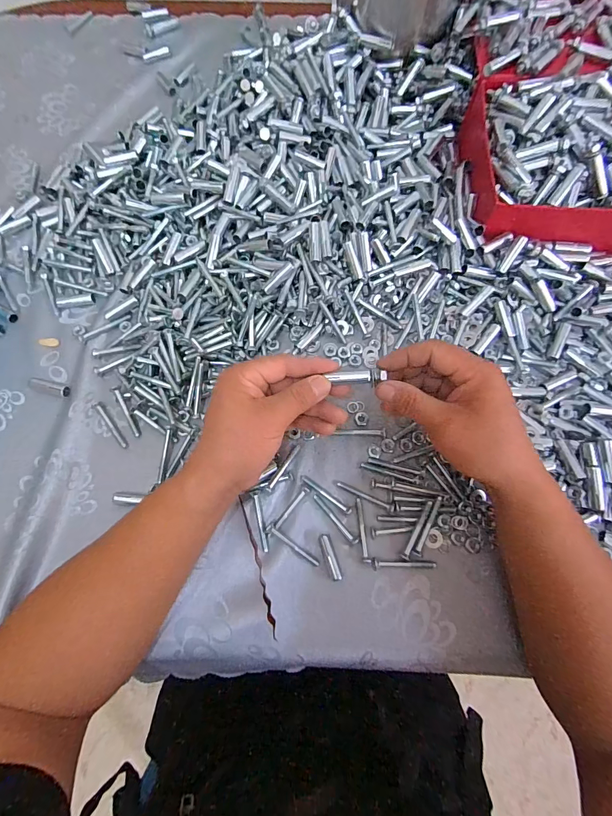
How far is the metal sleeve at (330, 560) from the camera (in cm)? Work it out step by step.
Endpoints: (322, 534), (338, 581)
True size ≈ 4.5 cm
Size in pixels = √((338 − 322)² + (581 − 534)²) = 50 px
Focal length ≈ 380 px
Distance from the camera = focal length × true size / size in pixels = 380 × 4.5 / 50 = 34.2 cm
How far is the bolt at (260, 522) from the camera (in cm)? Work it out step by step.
Endpoints: (254, 490), (266, 553)
True size ≈ 5.9 cm
Size in pixels = √((266 − 254)² + (553 − 490)²) = 64 px
Distance from the camera = focal length × true size / size in pixels = 380 × 5.9 / 64 = 35.0 cm
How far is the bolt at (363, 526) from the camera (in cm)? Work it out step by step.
Endpoints: (357, 498), (366, 563)
True size ≈ 6.0 cm
Size in pixels = √((366 − 357)² + (563 − 498)²) = 66 px
Distance from the camera = focal length × true size / size in pixels = 380 × 6.0 / 66 = 34.5 cm
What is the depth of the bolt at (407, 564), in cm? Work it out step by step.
Endpoints: (370, 563), (436, 565)
True size ≈ 5.8 cm
Size in pixels = √((436 − 370)² + (565 − 563)²) = 66 px
Distance from the camera = focal length × true size / size in pixels = 380 × 5.8 / 66 = 33.4 cm
